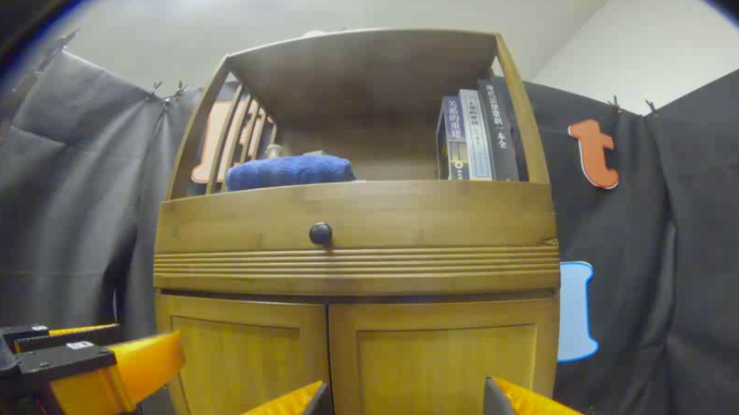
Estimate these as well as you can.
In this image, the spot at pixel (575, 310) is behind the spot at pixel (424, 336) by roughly 33.6 cm.
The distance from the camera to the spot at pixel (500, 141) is 45.7 cm.
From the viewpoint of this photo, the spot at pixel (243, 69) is 55.4 cm away.
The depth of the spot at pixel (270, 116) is 74.0 cm.
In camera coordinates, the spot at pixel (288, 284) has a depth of 30.1 cm.
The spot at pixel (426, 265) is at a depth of 29.3 cm.
